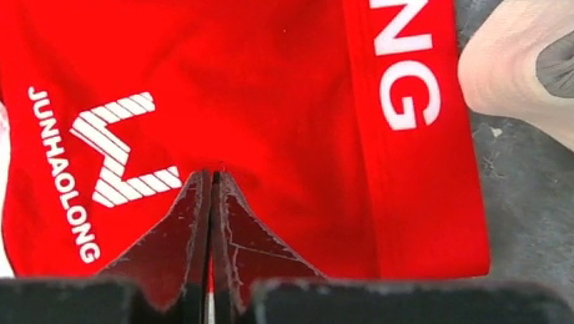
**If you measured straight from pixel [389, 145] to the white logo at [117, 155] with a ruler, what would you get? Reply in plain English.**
It comes to 9.2 cm.

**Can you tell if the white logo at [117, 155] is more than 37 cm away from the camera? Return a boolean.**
False

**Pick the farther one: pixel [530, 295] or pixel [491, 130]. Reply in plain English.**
That would be pixel [491, 130].

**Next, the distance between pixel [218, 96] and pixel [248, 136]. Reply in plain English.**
The distance is about 1.7 cm.

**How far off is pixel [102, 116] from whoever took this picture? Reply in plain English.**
The camera is 18.1 cm from pixel [102, 116].

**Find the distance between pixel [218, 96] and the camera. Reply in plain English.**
The depth is 18.1 cm.

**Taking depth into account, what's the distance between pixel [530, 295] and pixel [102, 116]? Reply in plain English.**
It's about 16.7 cm.

